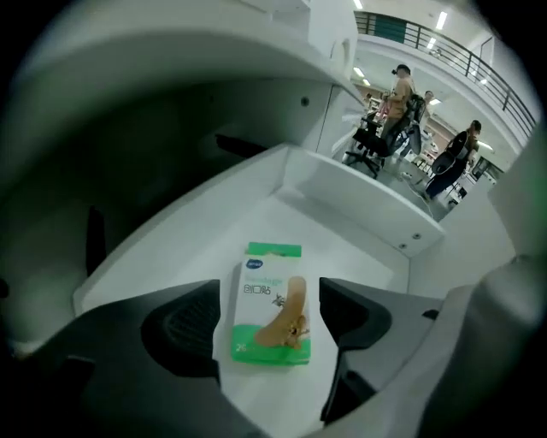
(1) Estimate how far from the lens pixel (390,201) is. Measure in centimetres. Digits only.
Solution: 16.6
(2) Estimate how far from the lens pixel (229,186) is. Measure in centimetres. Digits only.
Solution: 16.4
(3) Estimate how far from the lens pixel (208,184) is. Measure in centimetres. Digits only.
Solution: 14.6
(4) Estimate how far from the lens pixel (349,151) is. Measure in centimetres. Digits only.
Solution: 172.9
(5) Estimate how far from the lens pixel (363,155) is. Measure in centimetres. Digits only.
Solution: 157.5
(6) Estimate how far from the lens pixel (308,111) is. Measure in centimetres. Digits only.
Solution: 17.6
